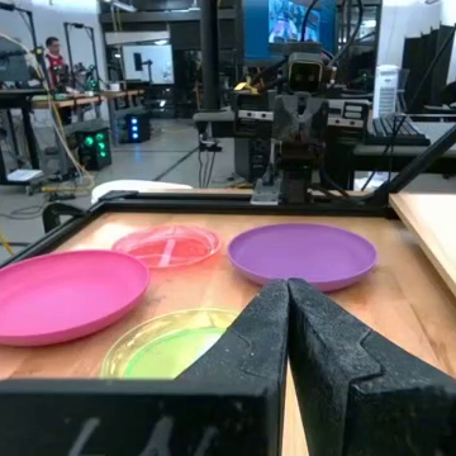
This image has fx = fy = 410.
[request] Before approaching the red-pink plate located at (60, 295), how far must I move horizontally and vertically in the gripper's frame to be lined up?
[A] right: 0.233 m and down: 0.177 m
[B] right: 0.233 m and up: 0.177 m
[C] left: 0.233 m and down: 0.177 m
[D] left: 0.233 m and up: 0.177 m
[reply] C
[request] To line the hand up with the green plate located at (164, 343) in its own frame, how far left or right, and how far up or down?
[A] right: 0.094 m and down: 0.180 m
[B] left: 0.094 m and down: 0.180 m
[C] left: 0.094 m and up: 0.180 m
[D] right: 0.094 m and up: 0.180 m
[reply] B
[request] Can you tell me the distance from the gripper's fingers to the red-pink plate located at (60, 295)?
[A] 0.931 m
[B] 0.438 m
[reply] B
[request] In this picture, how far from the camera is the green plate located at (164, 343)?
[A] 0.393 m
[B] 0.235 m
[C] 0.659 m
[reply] A
